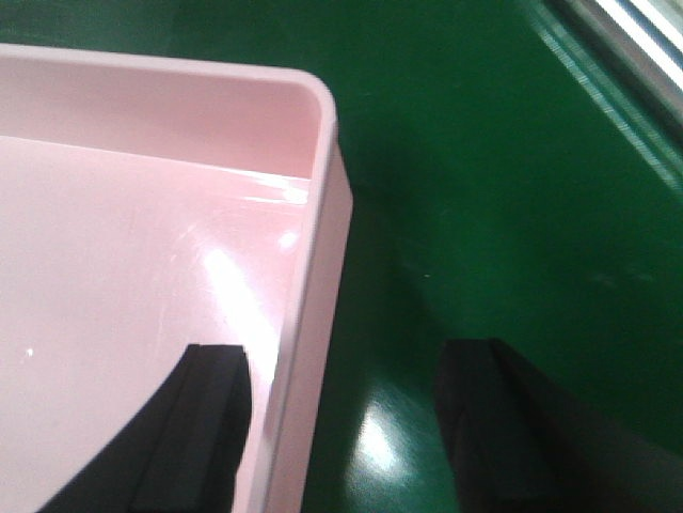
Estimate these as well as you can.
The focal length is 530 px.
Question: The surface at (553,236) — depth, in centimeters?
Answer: Estimated at 24.9 centimeters.

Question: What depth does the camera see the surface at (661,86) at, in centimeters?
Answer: It's about 25.4 centimeters away.

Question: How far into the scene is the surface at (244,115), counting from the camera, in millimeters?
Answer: 210 millimeters.

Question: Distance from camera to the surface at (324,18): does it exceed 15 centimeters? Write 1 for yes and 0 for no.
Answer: 1

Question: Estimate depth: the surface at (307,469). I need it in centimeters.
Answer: 25.3 centimeters or so.

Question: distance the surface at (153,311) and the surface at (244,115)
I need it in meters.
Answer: They're about 0.121 meters apart.

